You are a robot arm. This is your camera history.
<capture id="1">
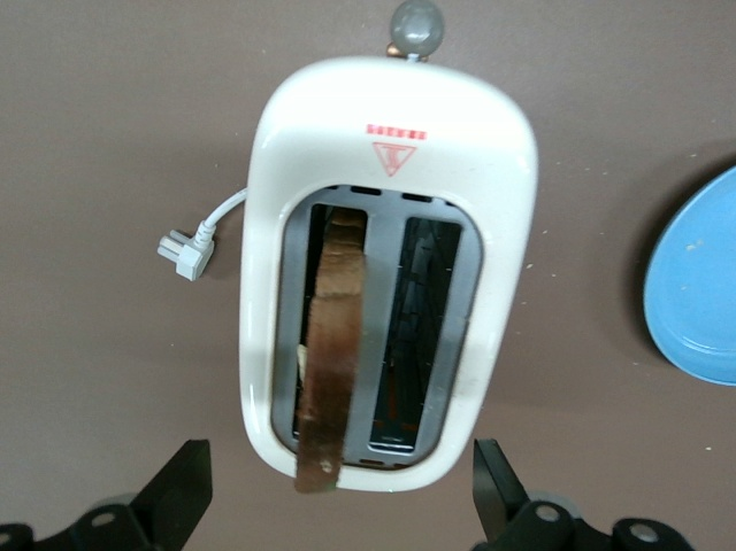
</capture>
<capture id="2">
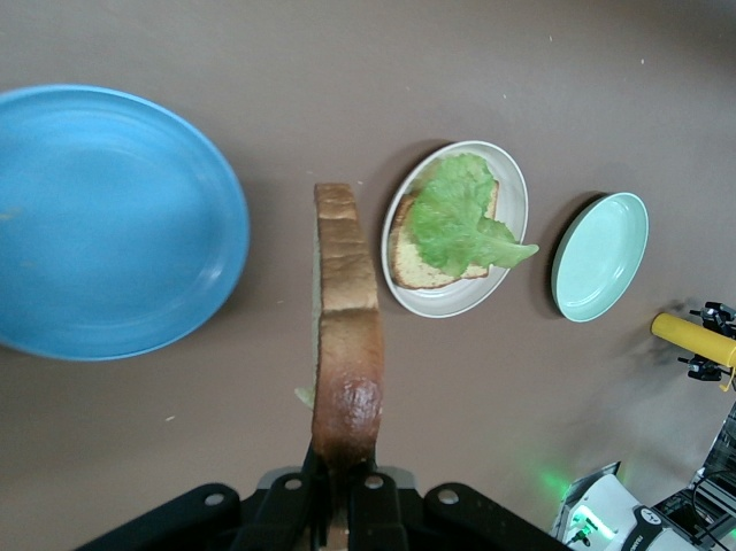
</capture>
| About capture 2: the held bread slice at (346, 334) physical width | 18 mm. |
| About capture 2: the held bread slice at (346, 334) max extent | 98 mm. |
